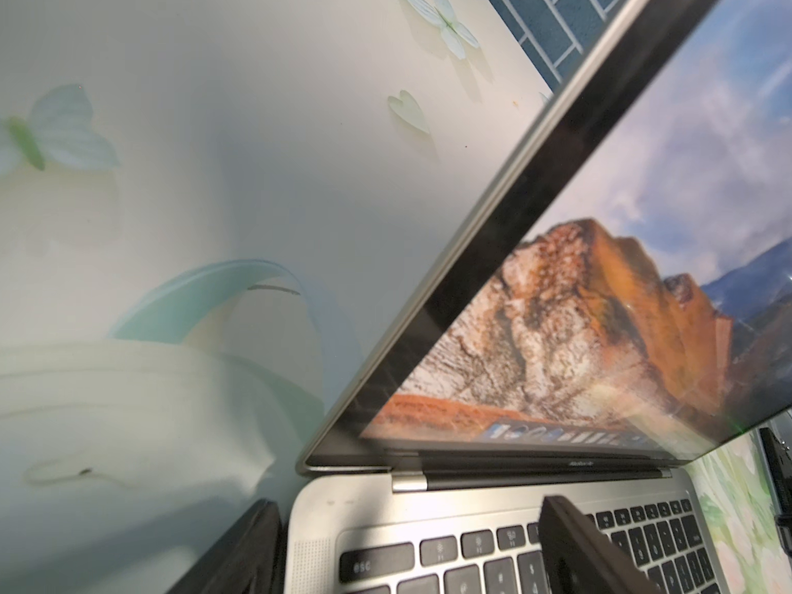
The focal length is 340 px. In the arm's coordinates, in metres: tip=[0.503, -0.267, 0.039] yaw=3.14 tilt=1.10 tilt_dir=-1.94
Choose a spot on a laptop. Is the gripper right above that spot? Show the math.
Laptop: pixel (552, 374)
Going straight down, the gripper lands at: (379, 504)
Offset right in the picture: about 0.029 m
Offset up in the picture: about 0.031 m
Picture right, in the arm's axes = (cos(yaw), sin(yaw)) = (cos(3.14), sin(3.14)) = (-1.000, 0.002)
Picture up, in the arm's axes = (-sin(yaw), cos(yaw)) = (-0.002, -1.000)
Move = offset right * picture right + offset up * picture up = 0.029 * (-1.000, 0.002) + 0.031 * (-0.002, -1.000) = (-0.029, -0.031) m
Target = tip + move = (0.503, -0.267) + (-0.029, -0.031) = (0.474, -0.298) m
Distance to move = sqrt((-0.029)^2 + (-0.031)^2) = 0.042 m
Lined up (within 0.02 m)? 0.042 >= 0.02, so no
